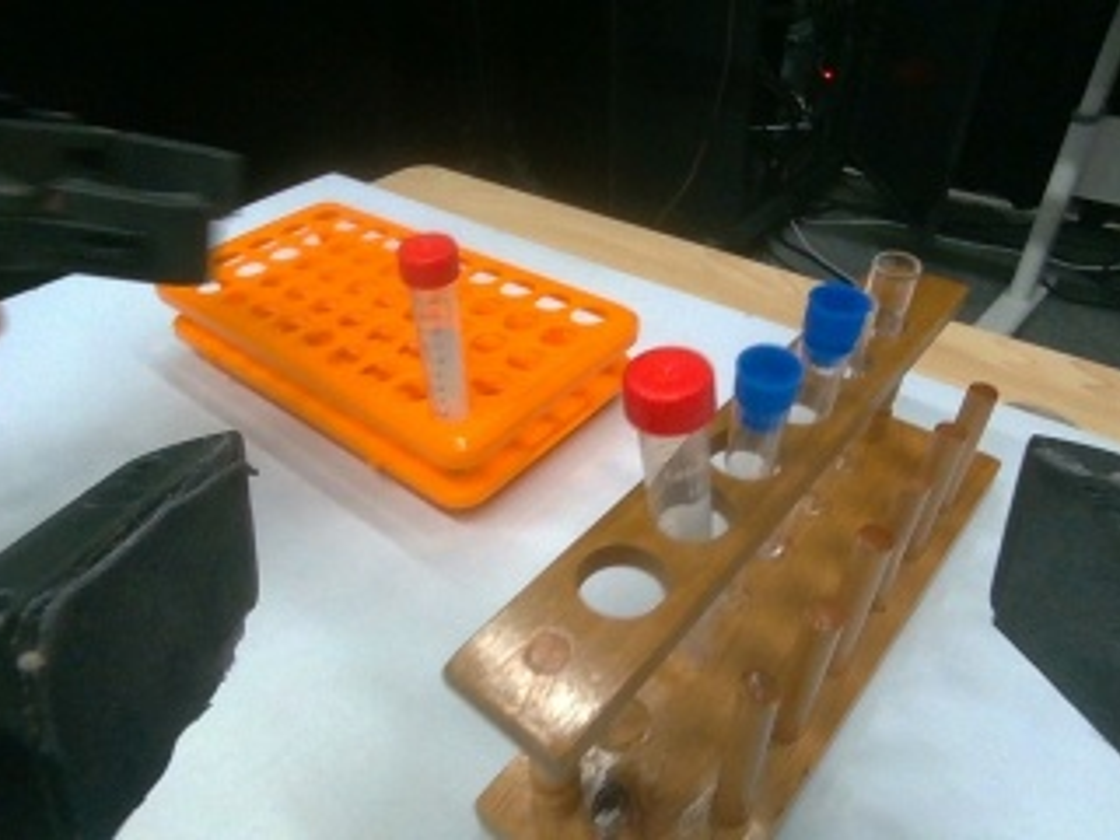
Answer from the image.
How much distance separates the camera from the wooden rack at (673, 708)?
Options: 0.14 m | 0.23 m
0.23 m
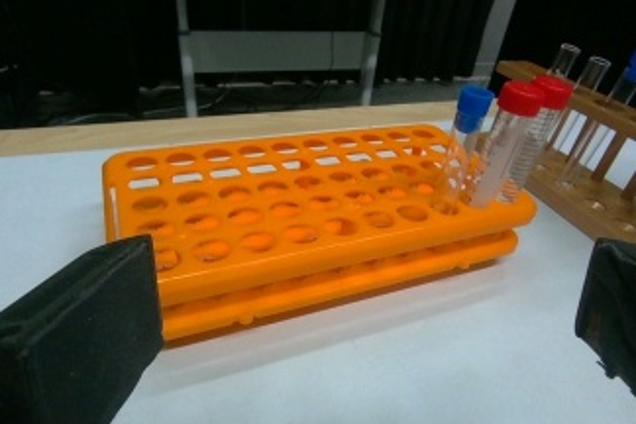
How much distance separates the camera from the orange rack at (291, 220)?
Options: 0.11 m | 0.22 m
0.22 m
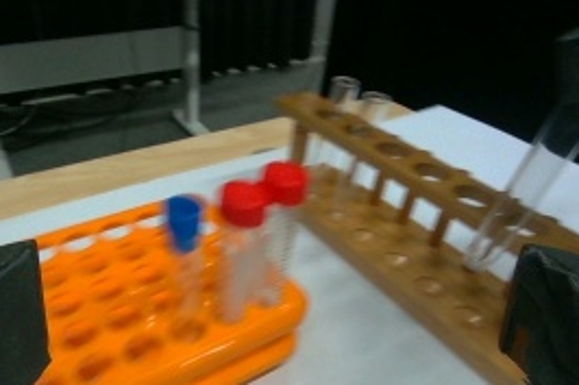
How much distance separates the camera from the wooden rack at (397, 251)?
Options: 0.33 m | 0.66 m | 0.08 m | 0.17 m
0.33 m
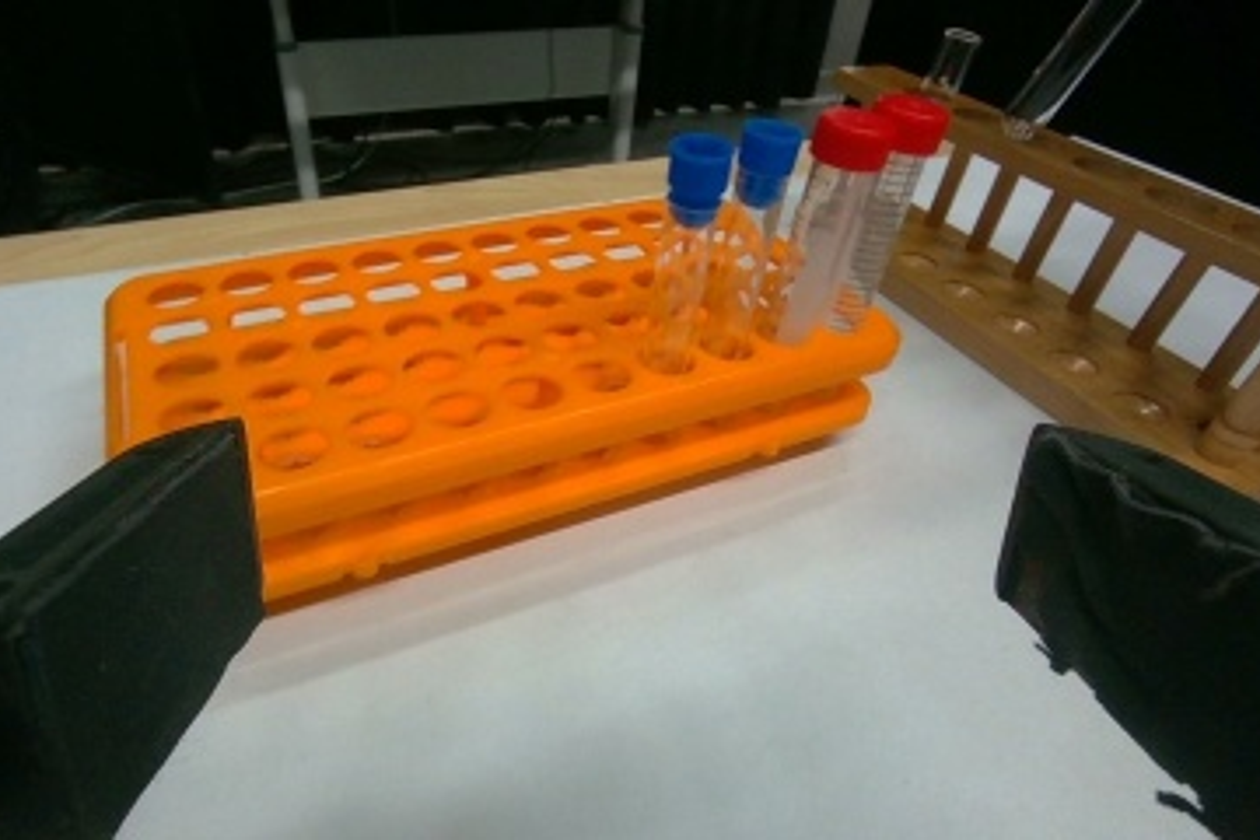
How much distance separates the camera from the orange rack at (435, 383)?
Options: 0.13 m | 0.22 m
0.22 m
